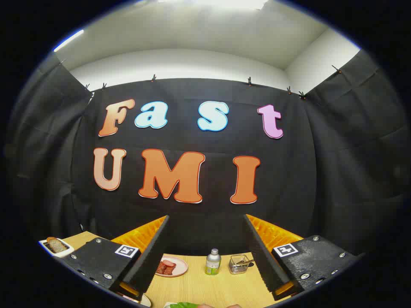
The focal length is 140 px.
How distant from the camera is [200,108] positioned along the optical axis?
0.874 m

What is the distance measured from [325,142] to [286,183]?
1.627 ft

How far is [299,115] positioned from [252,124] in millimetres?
497

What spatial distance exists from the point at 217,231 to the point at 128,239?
723 mm

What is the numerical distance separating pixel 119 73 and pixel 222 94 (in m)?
1.523

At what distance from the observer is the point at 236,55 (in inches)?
60.21

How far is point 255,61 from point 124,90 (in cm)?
178.1

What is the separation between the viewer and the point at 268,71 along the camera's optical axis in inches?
58.65

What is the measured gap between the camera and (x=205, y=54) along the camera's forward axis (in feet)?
4.869

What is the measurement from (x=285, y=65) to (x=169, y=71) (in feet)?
5.686

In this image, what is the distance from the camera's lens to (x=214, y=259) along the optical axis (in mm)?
377

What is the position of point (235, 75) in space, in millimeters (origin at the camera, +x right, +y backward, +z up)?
(340, -1385, 1057)

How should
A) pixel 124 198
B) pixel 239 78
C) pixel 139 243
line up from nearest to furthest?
1. pixel 139 243
2. pixel 124 198
3. pixel 239 78

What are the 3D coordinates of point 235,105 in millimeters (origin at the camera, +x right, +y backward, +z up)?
(204, -897, 384)

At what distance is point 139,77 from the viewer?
1.283 meters

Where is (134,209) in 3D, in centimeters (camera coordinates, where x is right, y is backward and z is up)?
(-41.7, -69.3, -36.5)

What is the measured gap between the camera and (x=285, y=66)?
4.967 feet

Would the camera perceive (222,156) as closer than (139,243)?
No

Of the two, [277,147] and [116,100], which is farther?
[116,100]

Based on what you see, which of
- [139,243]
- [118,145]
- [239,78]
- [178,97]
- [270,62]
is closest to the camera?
[139,243]

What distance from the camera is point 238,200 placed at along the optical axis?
713 millimetres

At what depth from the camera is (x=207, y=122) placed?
0.842 m

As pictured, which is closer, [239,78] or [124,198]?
[124,198]
